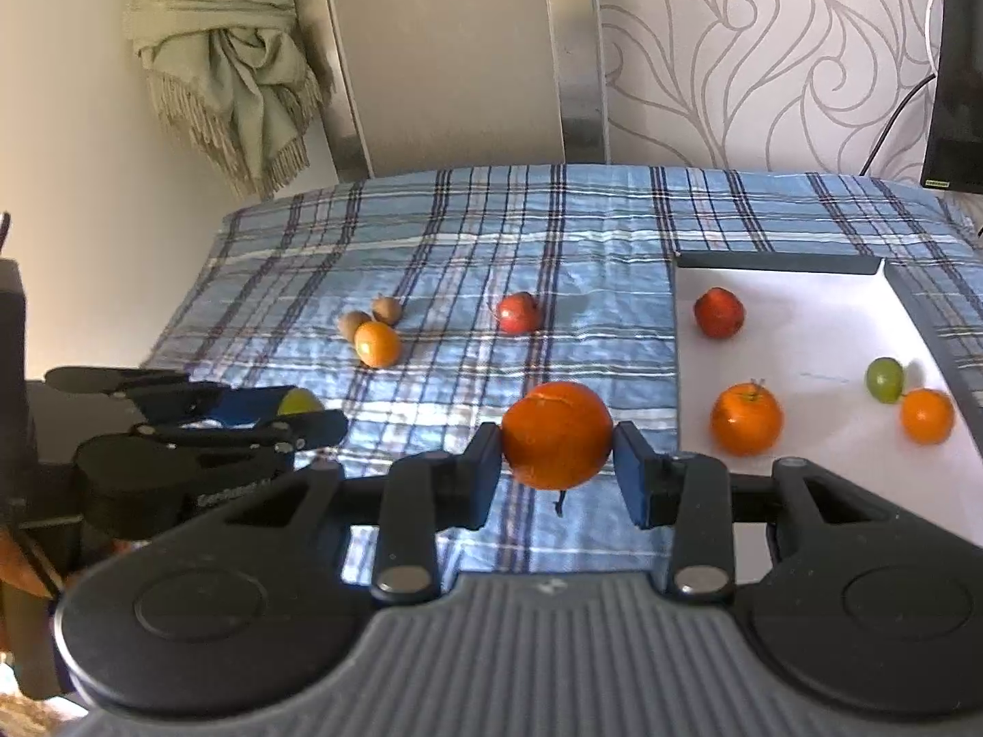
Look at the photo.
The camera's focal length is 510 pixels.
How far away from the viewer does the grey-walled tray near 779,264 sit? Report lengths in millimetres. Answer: 351 mm
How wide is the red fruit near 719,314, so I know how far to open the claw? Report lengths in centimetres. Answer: 3 cm
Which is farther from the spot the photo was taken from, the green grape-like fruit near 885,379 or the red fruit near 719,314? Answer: the red fruit
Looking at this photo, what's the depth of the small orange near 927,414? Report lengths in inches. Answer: 9 in
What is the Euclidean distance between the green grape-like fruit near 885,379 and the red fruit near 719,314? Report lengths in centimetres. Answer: 12 cm
